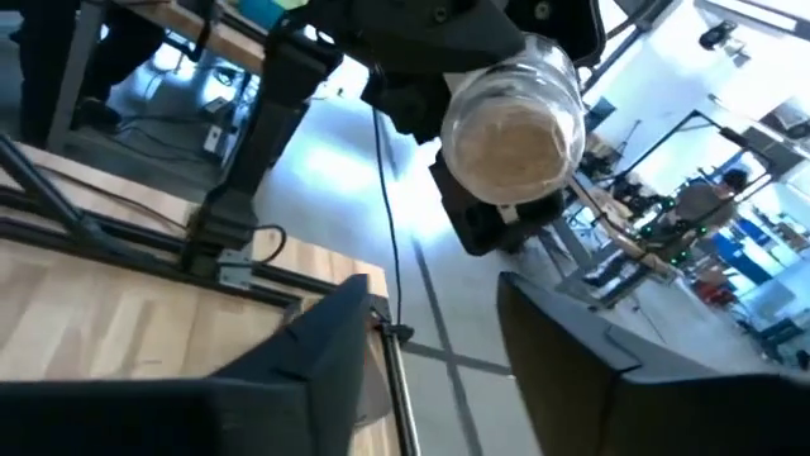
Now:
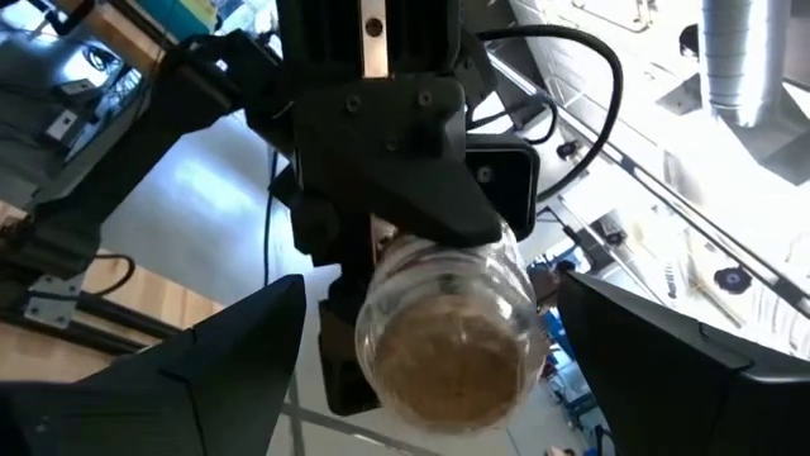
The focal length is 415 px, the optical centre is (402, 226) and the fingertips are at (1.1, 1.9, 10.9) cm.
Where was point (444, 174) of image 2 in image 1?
[479, 16]
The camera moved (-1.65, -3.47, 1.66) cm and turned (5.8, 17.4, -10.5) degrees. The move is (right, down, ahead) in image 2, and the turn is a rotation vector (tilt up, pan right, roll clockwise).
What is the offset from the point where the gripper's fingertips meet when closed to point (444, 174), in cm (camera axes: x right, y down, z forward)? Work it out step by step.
Match in image 1: (479, 16)
Lens distortion: small
Without the rotation = (479, 16) rotated by (-5.8, -17.4, 10.5) degrees = (383, 75)
Parallax in y = 75 − 174 = -99 px
Pixels from centre = 75 − 226 = -151 px
Depth = (focal length × move down − pixels from centre × move ahead) / parallax = (415 × (-3.47) − (-151) × 1.66) / (-99) = (-1440.05 − (-250.66)) / (-99) = -1189.39 / (-99) = 12.0 cm
Right of the camera = (x − centre x) × depth / focal length = (444 − 402) × 12.0 / 415 = 1.2 cm
Down from the camera = (y − centre y) × depth / focal length = (174 − 226) × 12.0 / 415 = -1.5 cm
From the fingertips = (right, down, depth) − fingertips = (1.2, -1.5, 12.0) − (1.1, 1.9, 10.9) = (0.1, -3.4, 1.1) cm
Is that point where the fingertips would close? no
